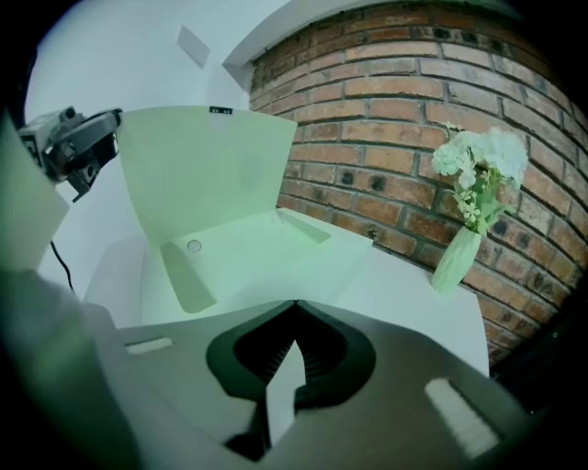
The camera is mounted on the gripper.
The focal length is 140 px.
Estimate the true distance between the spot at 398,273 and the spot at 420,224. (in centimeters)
About 11.5 cm apart.
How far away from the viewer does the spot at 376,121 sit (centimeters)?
Roughly 23.1 cm from the viewpoint.
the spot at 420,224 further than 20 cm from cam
Yes
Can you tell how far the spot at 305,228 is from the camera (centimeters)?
The camera is 31.2 cm from the spot at 305,228.
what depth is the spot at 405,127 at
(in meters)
It's 0.196 m away.
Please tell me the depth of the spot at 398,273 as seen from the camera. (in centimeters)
Around 23.6 cm.
